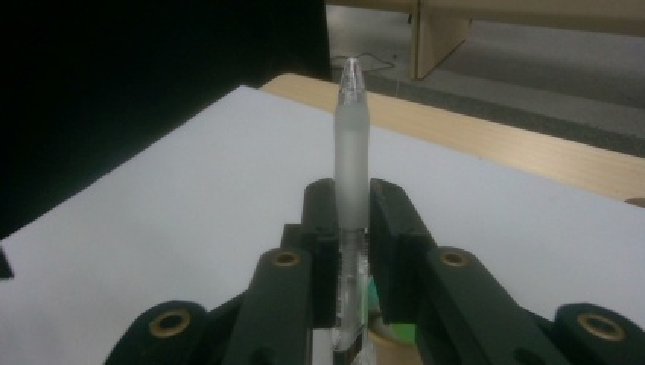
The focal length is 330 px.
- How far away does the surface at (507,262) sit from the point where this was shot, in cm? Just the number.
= 26.7
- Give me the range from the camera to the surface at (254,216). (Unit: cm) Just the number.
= 34.4
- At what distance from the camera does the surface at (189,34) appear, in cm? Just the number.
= 80.4
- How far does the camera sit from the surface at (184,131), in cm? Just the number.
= 48.2
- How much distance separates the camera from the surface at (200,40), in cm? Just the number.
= 83.3
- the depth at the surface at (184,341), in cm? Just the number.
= 5.2
